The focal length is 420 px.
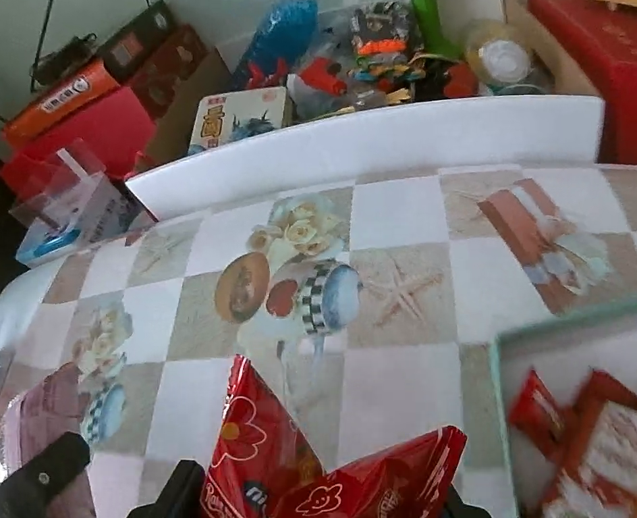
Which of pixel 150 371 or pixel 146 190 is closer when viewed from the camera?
pixel 150 371

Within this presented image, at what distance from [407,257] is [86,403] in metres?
0.247

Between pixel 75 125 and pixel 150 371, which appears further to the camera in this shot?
pixel 75 125

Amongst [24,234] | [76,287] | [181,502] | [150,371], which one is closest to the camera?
[181,502]

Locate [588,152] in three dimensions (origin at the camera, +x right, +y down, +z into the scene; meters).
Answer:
(0.206, -0.095, 0.268)

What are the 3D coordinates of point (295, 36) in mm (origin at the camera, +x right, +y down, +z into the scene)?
(-25, -281, 466)

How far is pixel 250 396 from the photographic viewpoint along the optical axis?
0.094 meters

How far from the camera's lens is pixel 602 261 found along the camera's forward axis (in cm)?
20.3

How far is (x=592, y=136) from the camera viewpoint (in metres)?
0.258

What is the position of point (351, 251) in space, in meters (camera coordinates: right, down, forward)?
(0.021, -0.005, 0.259)

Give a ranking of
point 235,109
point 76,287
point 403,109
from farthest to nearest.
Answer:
point 235,109 > point 76,287 > point 403,109

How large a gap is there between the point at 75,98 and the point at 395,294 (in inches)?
17.74

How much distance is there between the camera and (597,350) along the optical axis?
0.173 metres

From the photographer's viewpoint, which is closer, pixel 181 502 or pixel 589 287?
pixel 181 502

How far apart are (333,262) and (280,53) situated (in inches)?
13.71

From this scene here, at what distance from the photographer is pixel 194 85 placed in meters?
0.493

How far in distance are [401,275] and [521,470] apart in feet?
0.412

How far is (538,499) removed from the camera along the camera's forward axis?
0.460 ft

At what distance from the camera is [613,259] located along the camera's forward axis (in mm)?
201

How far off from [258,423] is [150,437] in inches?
6.91

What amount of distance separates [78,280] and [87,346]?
84 millimetres

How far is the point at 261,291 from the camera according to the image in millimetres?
264

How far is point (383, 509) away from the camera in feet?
0.250
